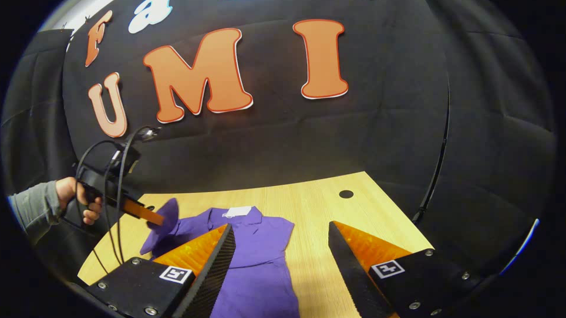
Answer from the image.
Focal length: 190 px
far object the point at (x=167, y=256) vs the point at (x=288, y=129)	the point at (x=288, y=129)
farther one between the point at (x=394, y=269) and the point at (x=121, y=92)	the point at (x=121, y=92)
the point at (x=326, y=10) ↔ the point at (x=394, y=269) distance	68 cm
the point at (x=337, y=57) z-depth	49 cm
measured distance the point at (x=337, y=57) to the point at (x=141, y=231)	97 cm
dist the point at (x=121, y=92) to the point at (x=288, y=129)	67 cm
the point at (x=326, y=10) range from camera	40 cm
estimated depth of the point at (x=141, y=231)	51 cm
